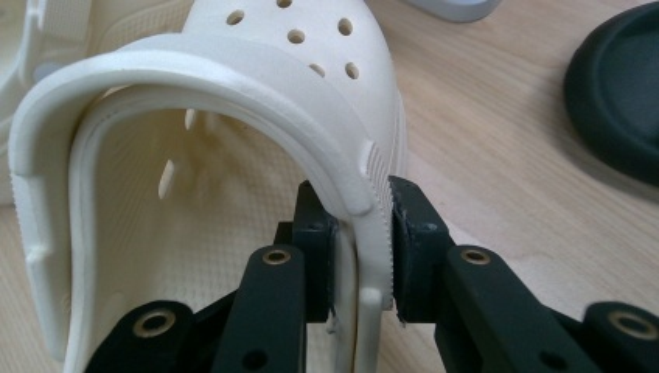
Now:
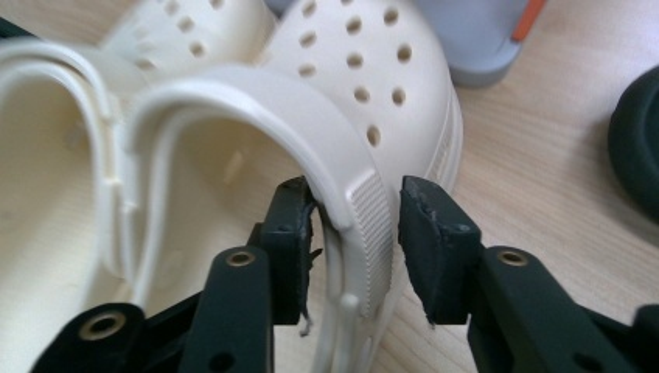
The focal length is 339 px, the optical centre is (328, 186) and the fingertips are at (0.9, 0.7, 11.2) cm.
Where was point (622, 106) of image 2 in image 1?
[585, 44]
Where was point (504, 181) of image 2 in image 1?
[467, 108]
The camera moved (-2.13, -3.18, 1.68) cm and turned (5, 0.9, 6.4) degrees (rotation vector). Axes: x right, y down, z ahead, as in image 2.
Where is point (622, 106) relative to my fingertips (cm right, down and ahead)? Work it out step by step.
In image 1: (585, 44)
Lens distortion: small
Without the rotation = (585, 44) rotated by (-5, -0.9, -6.4) degrees = (553, 53)
Disparity in x = 553 - 622 = -69 px
Pixels from centre = 553 - 328 = 225 px
Depth = (focal length · move right - pixels from centre · move ahead) / disparity = (339 · (-2.13) - 225 · 1.68) / (-69) = (-722.07 - 378) / (-69) = -1100.07 / (-69) = 15.9 cm
Right of the camera = (x - centre x) · depth / focal length = (622 - 328) · 15.9 / 339 = 13.8 cm
Down from the camera = (y - centre y) · depth / focal length = (106 - 186) · 15.9 / 339 = -3.8 cm
From the fingertips = (right, down, depth) - fingertips = (13.8, -3.8, 15.9) - (0.9, 0.7, 11.2) = (12.9, -4.5, 4.7) cm
Between the fingers? no
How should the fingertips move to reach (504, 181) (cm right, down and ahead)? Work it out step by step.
In image 1: (467, 108)
Lens distortion: small
Without the rotation = (467, 108) rotated by (-5, -0.9, -6.4) degrees = (451, 125)
Disparity in y = 125 - 181 = -56 px
Pixels from centre = 125 - 186 = -61 px
Depth = (focal length · move down - pixels from centre · move ahead) / disparity = (339 · (-3.18) - (-61) · 1.68) / (-56) = (-1078.02 - (-102.48)) / (-56) = -975.54 / (-56) = 17.4 cm
Right of the camera = (x - centre x) · depth / focal length = (504 - 328) · 17.4 / 339 = 9.0 cm
Down from the camera = (y - centre y) · depth / focal length = (181 - 186) · 17.4 / 339 = -0.3 cm
From the fingertips = (right, down, depth) - fingertips = (9.0, -0.3, 17.4) - (0.9, 0.7, 11.2) = (8.1, -1.0, 6.2) cm
Between the fingers? no
